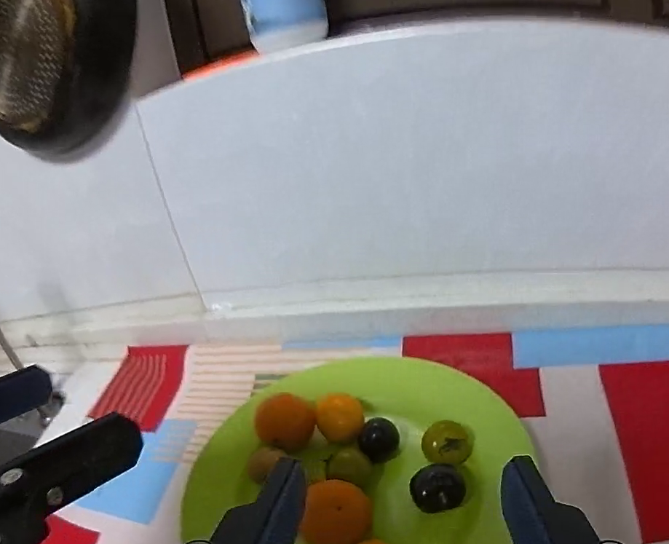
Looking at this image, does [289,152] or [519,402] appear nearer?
[519,402]

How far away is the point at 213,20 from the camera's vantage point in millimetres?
342

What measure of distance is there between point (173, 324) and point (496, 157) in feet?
1.048

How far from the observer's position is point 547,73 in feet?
0.811

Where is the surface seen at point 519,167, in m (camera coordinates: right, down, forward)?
(0.123, -0.075, 0.284)

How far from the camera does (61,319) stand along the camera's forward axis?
475 mm

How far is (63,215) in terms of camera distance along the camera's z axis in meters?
0.400

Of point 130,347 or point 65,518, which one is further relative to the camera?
point 130,347

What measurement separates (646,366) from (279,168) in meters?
0.312

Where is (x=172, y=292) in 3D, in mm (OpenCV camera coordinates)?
(-158, 15, 415)

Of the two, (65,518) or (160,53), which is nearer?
(65,518)

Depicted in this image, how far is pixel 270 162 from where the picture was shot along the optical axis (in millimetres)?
328

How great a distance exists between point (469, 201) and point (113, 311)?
37.3cm

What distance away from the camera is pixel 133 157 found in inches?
13.75

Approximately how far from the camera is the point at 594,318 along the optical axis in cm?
30.3

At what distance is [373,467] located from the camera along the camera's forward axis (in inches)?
10.22

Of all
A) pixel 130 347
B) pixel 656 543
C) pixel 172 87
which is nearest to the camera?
pixel 656 543

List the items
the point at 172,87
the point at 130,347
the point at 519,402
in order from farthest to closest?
the point at 130,347, the point at 172,87, the point at 519,402

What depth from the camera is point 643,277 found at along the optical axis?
290 mm

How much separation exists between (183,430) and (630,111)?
1.342 ft

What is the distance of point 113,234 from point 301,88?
230 millimetres

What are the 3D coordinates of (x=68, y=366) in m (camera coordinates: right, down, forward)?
(-0.335, 0.101, 0.480)

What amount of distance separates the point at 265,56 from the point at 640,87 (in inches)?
10.06
